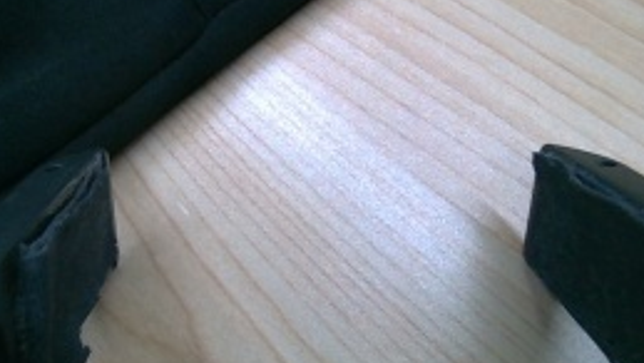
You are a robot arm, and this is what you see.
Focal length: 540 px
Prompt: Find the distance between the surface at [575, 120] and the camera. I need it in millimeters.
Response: 127

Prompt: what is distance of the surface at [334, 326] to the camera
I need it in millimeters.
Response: 105

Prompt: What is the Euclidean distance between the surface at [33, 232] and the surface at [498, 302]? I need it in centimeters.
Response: 9

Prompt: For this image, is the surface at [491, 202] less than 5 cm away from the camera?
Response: No.

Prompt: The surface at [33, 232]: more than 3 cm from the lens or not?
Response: Yes.

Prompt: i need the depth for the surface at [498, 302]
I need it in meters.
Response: 0.11

